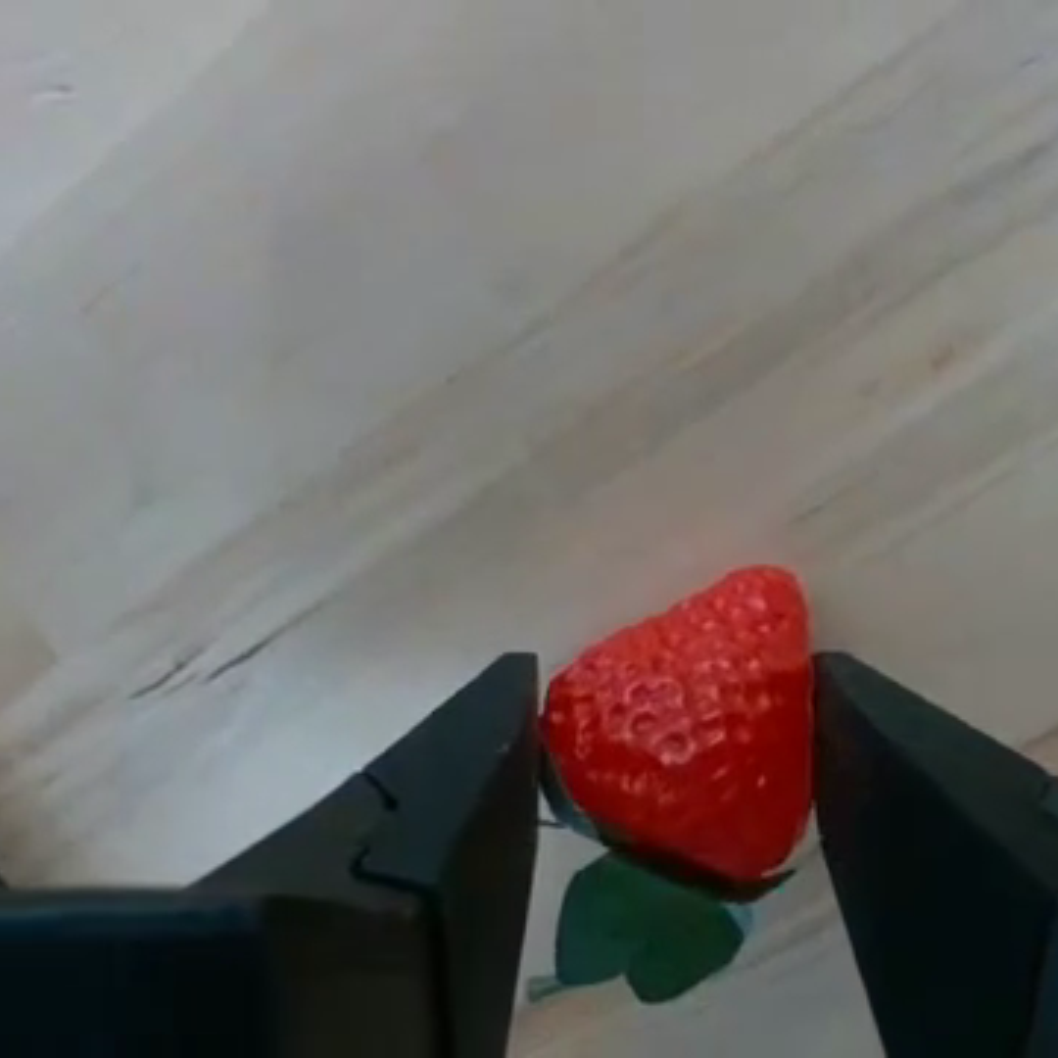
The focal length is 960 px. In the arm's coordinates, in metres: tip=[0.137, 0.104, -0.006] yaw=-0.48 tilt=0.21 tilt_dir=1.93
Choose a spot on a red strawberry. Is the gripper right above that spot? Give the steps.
Red strawberry: pixel (680, 730)
Going straight down, the gripper lands at: (692, 703)
Error right in the picture ≈ -0.001 m
Error up in the picture ≈ 0.002 m
Picture right, in the arm's axes = (cos(yaw), sin(yaw)) = (cos(-0.48), sin(-0.48)) = (0.887, -0.462)
Picture up, in the arm's axes = (-sin(yaw), cos(yaw)) = (0.462, 0.887)
Move = error right * picture right + error up * picture up = -0.001 * (0.887, -0.462) + 0.002 * (0.462, 0.887) = (0.000, 0.002) m
Target = tip + move = (0.137, 0.104) + (0.000, 0.002) = (0.137, 0.106) m
Distance to move = sqrt(0.000^2 + 0.002^2) = 0.002 m
Lined up (within 0.02 m)? 0.002 < 0.02, so yes
